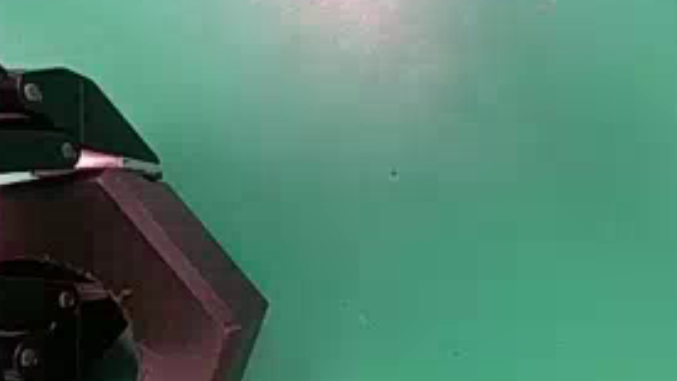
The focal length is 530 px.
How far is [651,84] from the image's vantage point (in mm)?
217

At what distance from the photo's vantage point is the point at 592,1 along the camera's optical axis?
0.214 m

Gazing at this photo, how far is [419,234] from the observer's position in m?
0.199

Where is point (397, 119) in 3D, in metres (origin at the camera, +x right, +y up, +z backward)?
(0.022, 0.026, -0.199)

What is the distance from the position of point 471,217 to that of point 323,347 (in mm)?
74

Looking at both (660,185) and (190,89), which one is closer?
(190,89)

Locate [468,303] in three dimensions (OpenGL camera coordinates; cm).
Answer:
(5.1, -4.4, -20.2)

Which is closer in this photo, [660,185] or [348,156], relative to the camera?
[348,156]

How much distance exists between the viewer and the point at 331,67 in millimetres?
195

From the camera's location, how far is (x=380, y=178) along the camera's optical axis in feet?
0.646

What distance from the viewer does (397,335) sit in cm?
19.7

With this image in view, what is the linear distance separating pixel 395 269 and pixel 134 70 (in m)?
0.114

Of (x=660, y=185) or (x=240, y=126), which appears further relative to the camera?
(x=660, y=185)

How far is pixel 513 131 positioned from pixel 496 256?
0.163 ft

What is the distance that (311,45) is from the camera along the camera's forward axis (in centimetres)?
19.5

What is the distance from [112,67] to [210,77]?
32mm

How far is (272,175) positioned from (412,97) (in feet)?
0.196

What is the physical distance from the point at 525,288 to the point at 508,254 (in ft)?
0.052

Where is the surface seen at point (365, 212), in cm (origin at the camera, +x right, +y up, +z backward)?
(1.0, -0.8, -19.6)

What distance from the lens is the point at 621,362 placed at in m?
0.212

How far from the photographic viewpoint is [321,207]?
0.634 ft
